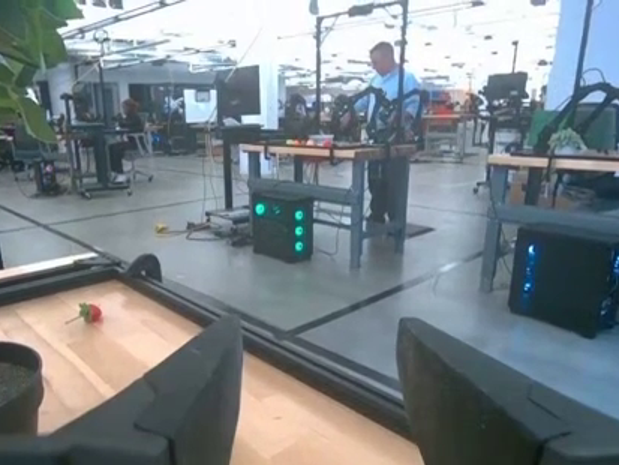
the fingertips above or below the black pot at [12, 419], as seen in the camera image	above
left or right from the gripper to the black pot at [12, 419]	left
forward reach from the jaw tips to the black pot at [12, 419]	15.5 cm
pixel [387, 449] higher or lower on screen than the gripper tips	lower
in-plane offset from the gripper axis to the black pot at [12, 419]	left: 17.7 cm / down: 14.0 cm
